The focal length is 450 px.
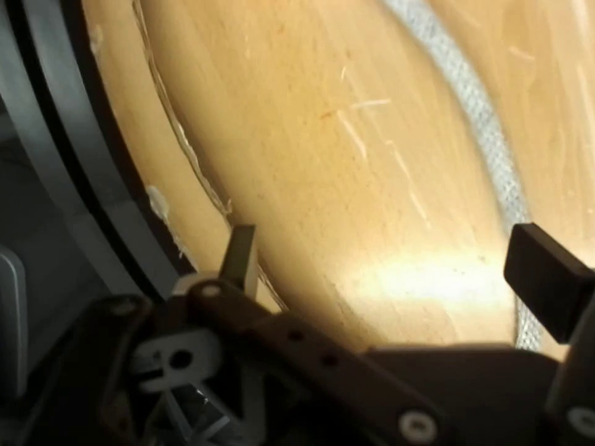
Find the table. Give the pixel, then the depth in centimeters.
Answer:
(294, 124), 35.3 centimeters

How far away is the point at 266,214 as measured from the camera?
38.8 centimetres

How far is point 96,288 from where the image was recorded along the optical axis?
1698 millimetres

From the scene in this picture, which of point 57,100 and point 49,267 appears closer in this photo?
point 57,100

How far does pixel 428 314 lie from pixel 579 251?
0.128m

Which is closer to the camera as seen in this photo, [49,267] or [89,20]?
[89,20]

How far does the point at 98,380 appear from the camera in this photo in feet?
0.277

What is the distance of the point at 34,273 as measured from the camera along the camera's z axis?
3.952 ft

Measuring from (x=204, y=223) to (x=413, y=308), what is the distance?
0.195 m

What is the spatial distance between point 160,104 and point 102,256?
0.404 ft

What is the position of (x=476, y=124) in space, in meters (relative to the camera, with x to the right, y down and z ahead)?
(0.127, -0.070, 0.320)

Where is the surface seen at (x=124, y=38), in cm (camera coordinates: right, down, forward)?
(-11.1, -11.9, 29.6)

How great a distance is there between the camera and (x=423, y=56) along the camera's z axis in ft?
1.026

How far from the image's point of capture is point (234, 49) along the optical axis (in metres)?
0.340

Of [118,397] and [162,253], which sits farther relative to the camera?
[162,253]

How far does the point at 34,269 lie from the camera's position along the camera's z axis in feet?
3.952

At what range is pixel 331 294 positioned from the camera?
40.9 cm

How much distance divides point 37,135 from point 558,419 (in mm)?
333
